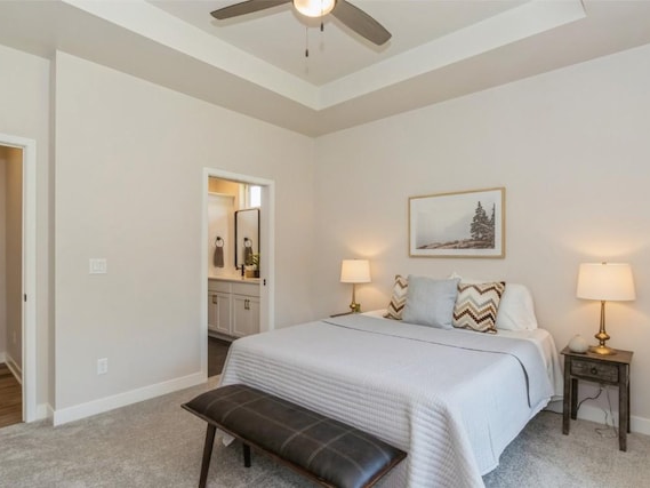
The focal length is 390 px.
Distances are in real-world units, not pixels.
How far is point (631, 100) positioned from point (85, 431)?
4.42 m

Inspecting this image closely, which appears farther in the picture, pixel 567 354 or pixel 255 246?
pixel 255 246

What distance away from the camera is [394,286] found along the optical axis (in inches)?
149

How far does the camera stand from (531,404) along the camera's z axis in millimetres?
2300

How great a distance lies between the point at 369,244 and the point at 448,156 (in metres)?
1.22

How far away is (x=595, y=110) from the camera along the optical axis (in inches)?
115

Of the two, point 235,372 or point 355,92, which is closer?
point 235,372

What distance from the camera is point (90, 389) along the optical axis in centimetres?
291

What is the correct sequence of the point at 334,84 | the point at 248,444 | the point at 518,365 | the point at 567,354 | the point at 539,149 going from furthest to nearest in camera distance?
1. the point at 334,84
2. the point at 539,149
3. the point at 567,354
4. the point at 518,365
5. the point at 248,444

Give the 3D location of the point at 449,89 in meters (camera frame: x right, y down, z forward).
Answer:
(1.08, -1.34, 3.41)

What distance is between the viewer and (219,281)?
5.12 m

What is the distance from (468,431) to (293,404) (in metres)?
0.85

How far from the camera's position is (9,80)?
106 inches

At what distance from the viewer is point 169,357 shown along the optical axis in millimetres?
3409

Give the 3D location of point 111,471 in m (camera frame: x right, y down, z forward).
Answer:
(-1.19, 1.27, 2.15)

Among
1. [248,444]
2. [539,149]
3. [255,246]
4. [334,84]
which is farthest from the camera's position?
[255,246]

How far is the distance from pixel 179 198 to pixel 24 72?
54.6 inches

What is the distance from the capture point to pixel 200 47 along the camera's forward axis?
2908mm

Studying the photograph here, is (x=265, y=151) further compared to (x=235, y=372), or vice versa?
(x=265, y=151)

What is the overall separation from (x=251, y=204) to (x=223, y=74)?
251 cm

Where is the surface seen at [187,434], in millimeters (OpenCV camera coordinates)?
(-915, 1270, 2582)

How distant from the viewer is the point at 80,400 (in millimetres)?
2849

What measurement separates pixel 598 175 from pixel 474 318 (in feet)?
4.50
